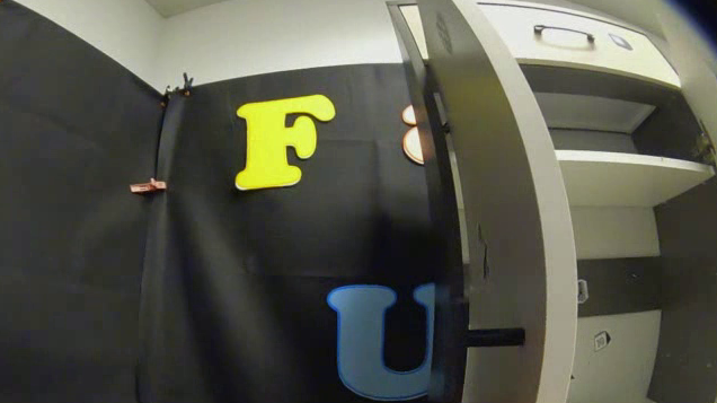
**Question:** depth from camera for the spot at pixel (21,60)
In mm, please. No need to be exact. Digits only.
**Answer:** 480

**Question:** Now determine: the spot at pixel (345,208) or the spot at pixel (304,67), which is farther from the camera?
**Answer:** spot at pixel (304,67)

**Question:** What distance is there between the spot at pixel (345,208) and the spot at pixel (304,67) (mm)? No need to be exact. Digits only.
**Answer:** 592

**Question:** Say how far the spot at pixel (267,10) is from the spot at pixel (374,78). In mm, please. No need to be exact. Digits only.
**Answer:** 699

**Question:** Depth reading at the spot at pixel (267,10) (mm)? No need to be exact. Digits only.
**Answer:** 1289

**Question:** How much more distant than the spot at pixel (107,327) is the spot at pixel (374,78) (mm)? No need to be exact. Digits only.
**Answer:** 381

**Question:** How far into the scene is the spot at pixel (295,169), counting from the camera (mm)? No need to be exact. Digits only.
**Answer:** 918

